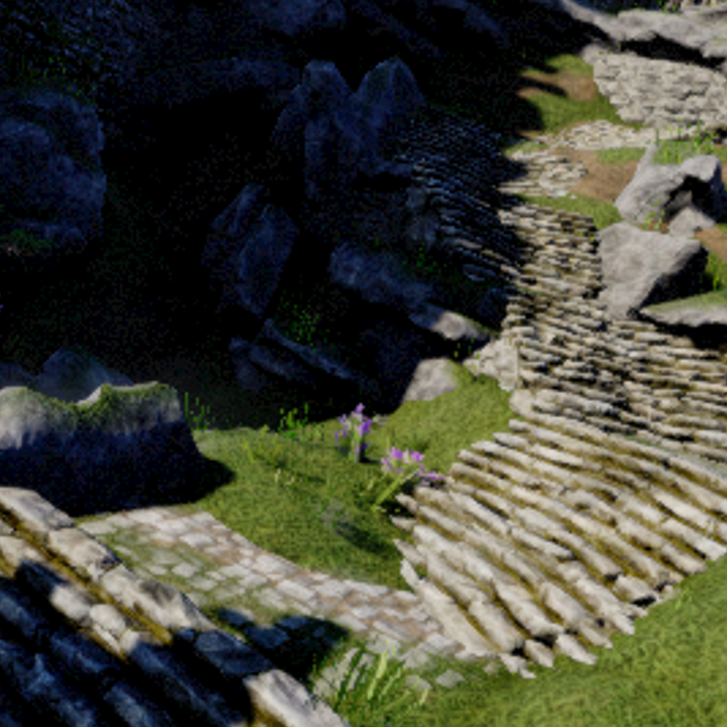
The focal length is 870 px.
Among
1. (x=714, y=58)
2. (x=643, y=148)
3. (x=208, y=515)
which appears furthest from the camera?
(x=714, y=58)

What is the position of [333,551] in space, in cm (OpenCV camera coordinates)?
(-38, 196, 952)

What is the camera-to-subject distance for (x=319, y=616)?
7962 millimetres

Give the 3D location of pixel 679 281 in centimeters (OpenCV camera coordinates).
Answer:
(556, -154, 1640)

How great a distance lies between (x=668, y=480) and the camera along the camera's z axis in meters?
10.8

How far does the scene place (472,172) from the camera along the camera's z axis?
21.0 m

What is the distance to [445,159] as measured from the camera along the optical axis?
21.0 m

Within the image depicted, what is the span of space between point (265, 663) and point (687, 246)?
12153 millimetres

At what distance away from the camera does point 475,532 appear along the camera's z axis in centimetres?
1034

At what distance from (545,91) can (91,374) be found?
19.7 m

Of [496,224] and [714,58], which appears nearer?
[496,224]

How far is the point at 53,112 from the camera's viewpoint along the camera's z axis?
685 inches

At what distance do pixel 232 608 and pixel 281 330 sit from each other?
9.13 metres

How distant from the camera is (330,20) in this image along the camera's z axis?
25.3 metres

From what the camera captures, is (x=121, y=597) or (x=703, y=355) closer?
(x=121, y=597)

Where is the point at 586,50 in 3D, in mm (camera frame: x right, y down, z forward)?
(7325, -10580, 29461)

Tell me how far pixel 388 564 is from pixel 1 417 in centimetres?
440

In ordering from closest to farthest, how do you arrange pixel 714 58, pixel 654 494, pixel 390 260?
pixel 654 494
pixel 390 260
pixel 714 58

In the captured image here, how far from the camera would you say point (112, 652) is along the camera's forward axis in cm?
673

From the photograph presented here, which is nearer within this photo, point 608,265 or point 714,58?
point 608,265

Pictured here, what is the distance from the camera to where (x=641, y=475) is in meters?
11.2

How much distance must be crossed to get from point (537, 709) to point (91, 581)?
12.1 feet

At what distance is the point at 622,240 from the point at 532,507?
28.8 ft
